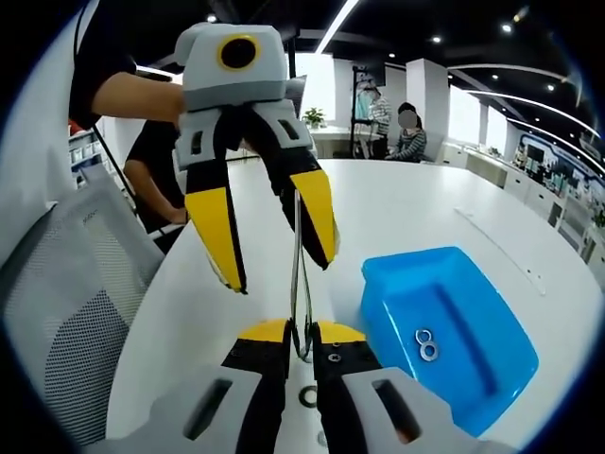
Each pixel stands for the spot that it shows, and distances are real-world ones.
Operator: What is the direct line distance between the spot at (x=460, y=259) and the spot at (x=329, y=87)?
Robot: 455.6 centimeters.
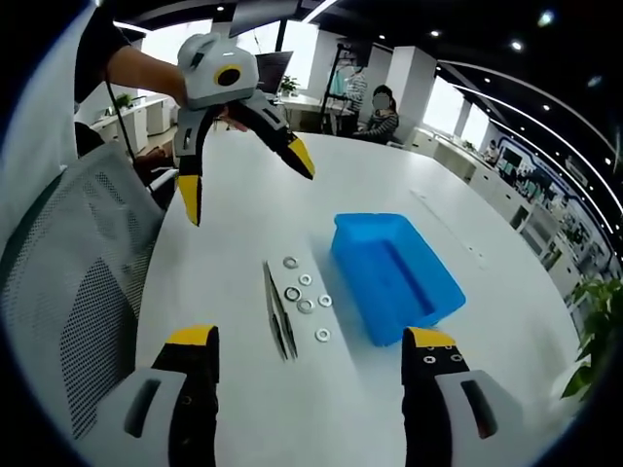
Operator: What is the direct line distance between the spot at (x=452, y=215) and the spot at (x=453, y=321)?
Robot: 35.6 centimeters.
